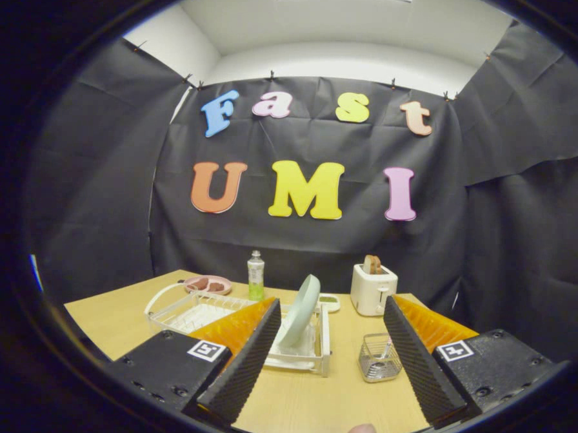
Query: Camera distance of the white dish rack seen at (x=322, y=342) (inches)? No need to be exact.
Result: 13 inches.
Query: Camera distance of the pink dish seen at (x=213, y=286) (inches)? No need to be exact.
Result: 32 inches.
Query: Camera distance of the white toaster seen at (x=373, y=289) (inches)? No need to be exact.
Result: 22 inches.
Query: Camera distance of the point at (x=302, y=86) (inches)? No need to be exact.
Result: 41 inches.
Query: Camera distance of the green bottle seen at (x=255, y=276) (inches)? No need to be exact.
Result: 29 inches.
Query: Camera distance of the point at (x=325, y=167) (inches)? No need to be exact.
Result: 40 inches.
